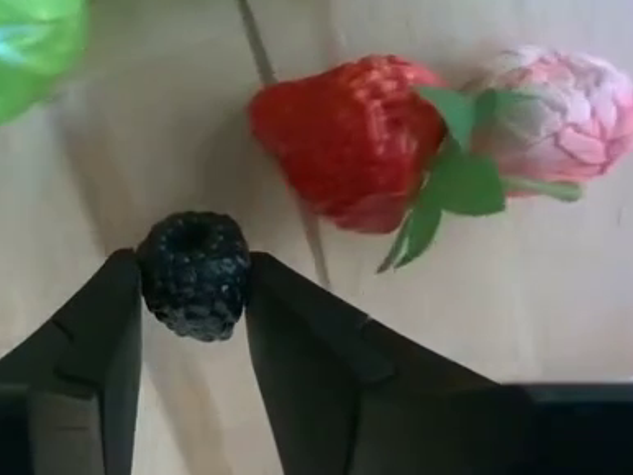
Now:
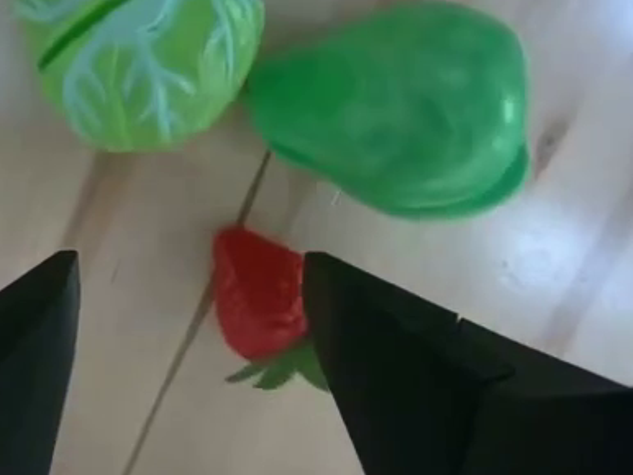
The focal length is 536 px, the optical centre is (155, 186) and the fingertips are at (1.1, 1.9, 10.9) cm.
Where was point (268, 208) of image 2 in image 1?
[290, 44]
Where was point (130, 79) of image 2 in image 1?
out of view
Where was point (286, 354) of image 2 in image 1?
[422, 196]
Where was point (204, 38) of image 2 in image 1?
out of view
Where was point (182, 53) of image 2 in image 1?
out of view
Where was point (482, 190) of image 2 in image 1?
out of view
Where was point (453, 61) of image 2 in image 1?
out of view
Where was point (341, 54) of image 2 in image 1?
out of view
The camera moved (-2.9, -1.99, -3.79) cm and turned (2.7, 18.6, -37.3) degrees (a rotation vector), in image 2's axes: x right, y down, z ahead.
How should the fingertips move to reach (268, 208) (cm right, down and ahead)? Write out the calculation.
Same point in image 1: (290, 44)
Lens distortion: small
Without the rotation = (290, 44) rotated by (-2.7, -18.6, 37.3) degrees = (171, 127)
Parallax in x = 171 - 268 = -97 px
Pixels from centre = 171 - 155 = 16 px
Depth = (focal length * move right - pixels from centre * move ahead) / parallax = (536 * (-2.9) - 16 * (-3.79)) / (-97) = (-1554.4 - (-60.64)) / (-97) = -1493.76 / (-97) = 15.4 cm
Right of the camera = (x - centre x) * depth / focal length = (268 - 155) * 15.4 / 536 = 3.2 cm
Down from the camera = (y - centre y) * depth / focal length = (208 - 186) * 15.4 / 536 = 0.6 cm
Offset = (right, down, depth) - fingertips = (3.2, 0.6, 15.4) - (1.1, 1.9, 10.9) = (2.1, -1.3, 4.5) cm
If I closed now, would that point be between the fingertips? no
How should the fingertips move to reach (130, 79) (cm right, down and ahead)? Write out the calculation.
Same point in image 1: out of view, so can't triangulate
Estimated depth: about 9.6 cm
Right of the camera = (x - centre x) * depth / focal length = (130 - 155) * 9.6 / 536 = -0.4 cm
Down from the camera = (y - centre y) * depth / focal length = (79 - 186) * 9.6 / 536 = -1.9 cm
Offset = (right, down, depth) - fingertips = (-0.4, -1.9, 9.6) - (1.1, 1.9, 10.9) = (-1.5, -3.8, -1.3) cm
If I closed now, would that point be between the fingertips? no
